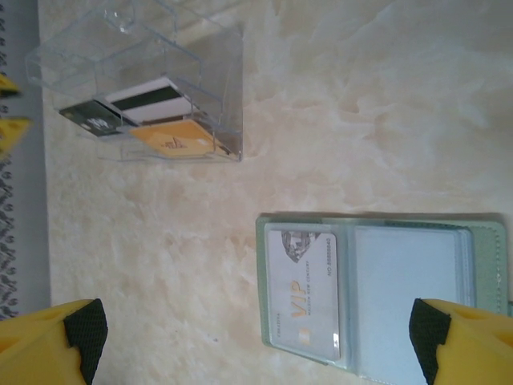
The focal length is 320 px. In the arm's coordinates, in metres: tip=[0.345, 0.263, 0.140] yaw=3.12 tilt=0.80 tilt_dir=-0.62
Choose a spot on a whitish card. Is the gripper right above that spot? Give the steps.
Whitish card: at (304, 293)
Spot straight below the gripper: (389, 250)
Error right in the image ≈ -0.057 m
Error up in the image ≈ -0.037 m
Image right, in the arm's axes = (cos(yaw), sin(yaw)) = (cos(3.12), sin(3.12)) = (-1.000, 0.022)
Image up, in the arm's axes = (-sin(yaw), cos(yaw)) = (-0.022, -1.000)
Move = error right × image right + error up × image up = -0.057 × (-1.000, 0.022) + (-0.037) × (-0.022, -1.000) = (0.058, 0.036) m
Target = tip + move = (0.345, 0.263) + (0.058, 0.036) = (0.403, 0.299) m
Length of the move = √(0.058² + 0.036²) = 0.068 m
Lined up (within 0.02 m)? 0.068 ≥ 0.02, so no
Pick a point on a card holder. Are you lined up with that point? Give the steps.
Card holder: at (385, 289)
Spot straight below the gripper: (389, 250)
Error right in the image ≈ -0.002 m
Error up in the image ≈ -0.024 m
Image right, in the arm's axes = (cos(yaw), sin(yaw)) = (cos(3.12), sin(3.12)) = (-1.000, 0.022)
Image up, in the arm's axes = (-sin(yaw), cos(yaw)) = (-0.022, -1.000)
Move = error right × image right + error up × image up = -0.002 × (-1.000, 0.022) + (-0.024) × (-0.022, -1.000) = (0.003, 0.024) m
Target = tip + move = (0.345, 0.263) + (0.003, 0.024) = (0.348, 0.287) m
Length of the move = √(0.003² + 0.024²) = 0.024 m
Lined up (within 0.02 m)? 0.024 ≥ 0.02, so no
